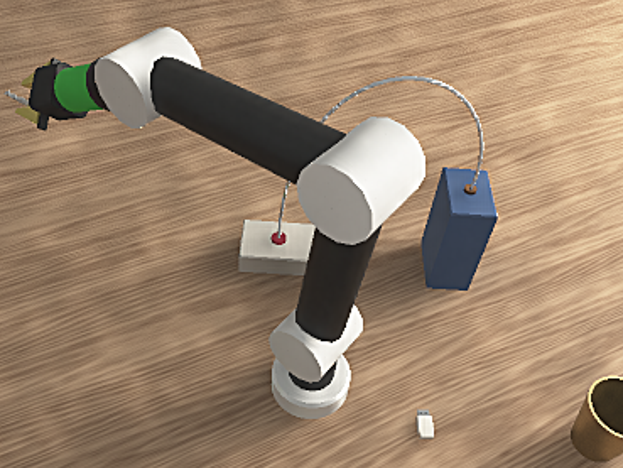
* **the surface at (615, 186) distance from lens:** 108 cm.
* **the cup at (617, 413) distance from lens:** 74 cm.
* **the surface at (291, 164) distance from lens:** 52 cm.
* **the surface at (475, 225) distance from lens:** 80 cm.
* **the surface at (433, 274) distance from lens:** 87 cm.
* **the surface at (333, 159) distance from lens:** 47 cm.
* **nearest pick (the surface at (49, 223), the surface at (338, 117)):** The surface at (49, 223).
